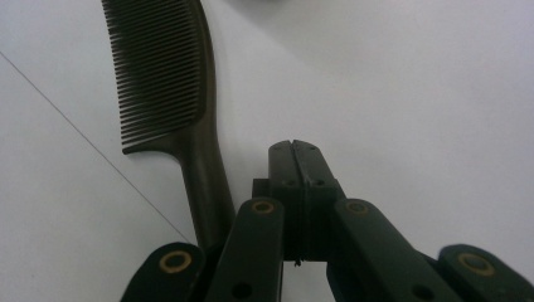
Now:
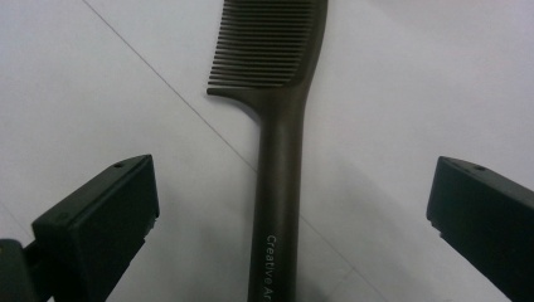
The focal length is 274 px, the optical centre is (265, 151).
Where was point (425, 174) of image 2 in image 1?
hidden
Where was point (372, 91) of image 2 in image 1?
[272, 127]
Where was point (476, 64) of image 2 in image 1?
[375, 97]
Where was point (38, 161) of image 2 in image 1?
out of view
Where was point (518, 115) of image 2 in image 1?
[414, 145]
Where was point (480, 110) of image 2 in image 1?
[378, 142]
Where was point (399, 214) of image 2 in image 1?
hidden
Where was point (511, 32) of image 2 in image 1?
[409, 64]
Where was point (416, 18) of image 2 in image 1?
[317, 53]
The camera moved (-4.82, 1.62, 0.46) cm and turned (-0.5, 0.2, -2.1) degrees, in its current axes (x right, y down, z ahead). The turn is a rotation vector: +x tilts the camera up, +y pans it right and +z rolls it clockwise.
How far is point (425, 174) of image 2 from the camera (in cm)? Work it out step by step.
Same point in image 1: hidden, so can't triangulate
Depth by eye ≈ 12.6 cm
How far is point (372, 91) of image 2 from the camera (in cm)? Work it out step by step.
Same point in image 1: (272, 127)
Lens distortion: small
Corrected for the turn = (272, 127) rotated by (0.5, -0.2, 2.1) degrees = (272, 125)
Disparity in x = 272 - 372 = -100 px
Pixels from centre = 272 - 265 = 7 px
Depth = (focal length · move right - pixels from centre · move ahead) / disparity = (274 · (-4.82) - 7 · 0.46) / (-100) = (-1320.68 - 3.22) / (-100) = -1323.9 / (-100) = 13.2 cm
